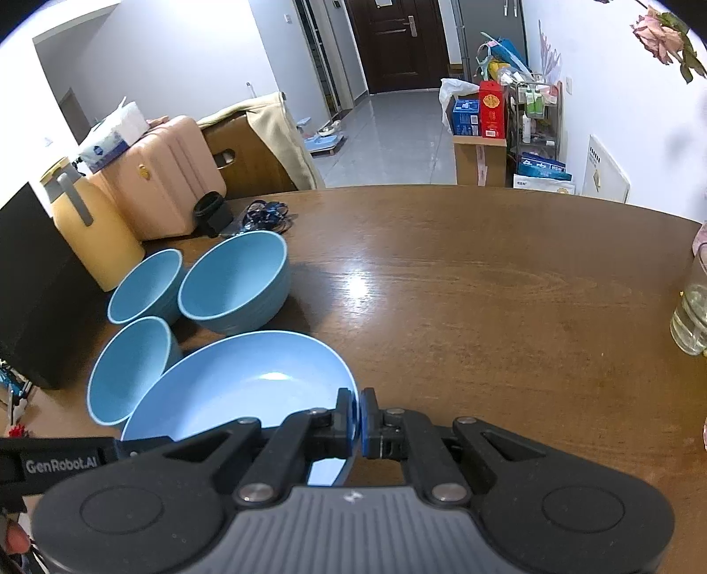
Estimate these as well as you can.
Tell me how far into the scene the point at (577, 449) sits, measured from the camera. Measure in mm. That's 223 mm.
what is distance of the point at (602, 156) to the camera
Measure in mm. Approximately 829 mm.
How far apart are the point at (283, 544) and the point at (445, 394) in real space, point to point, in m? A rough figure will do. approx 0.27 m
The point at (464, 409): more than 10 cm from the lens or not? Yes
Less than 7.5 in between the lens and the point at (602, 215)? No
